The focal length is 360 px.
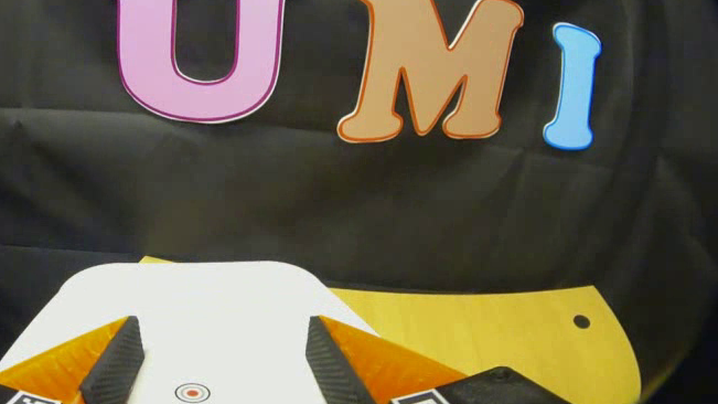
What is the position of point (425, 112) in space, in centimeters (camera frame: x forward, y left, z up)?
(55.9, -11.7, 16.0)

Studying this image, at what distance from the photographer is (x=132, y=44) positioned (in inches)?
15.91

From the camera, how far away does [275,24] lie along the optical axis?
1.443 feet

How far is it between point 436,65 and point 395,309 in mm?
479

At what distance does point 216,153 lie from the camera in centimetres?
53.0

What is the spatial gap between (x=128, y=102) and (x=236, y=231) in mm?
331

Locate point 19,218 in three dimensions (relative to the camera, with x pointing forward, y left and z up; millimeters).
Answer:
(459, 669, -67)

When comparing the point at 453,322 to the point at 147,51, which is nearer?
the point at 147,51

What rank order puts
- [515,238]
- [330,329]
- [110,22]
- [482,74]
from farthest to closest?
[515,238], [482,74], [110,22], [330,329]

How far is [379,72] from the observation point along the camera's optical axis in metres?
0.492

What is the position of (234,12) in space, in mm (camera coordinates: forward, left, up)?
(421, 163, 318)

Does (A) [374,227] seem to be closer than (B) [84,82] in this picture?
No

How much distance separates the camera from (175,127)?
490 mm

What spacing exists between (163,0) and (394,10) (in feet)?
1.151

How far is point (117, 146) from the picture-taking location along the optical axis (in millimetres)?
475

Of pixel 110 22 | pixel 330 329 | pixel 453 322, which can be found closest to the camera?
pixel 330 329

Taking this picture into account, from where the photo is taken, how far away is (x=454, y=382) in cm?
9.7

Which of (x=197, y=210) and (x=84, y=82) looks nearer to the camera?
(x=84, y=82)

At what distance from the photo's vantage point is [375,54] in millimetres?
471

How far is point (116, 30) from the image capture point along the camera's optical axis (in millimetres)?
386

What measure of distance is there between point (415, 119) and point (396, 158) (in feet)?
0.265

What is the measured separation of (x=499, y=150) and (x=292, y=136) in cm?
39.1

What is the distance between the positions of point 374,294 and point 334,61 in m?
0.482
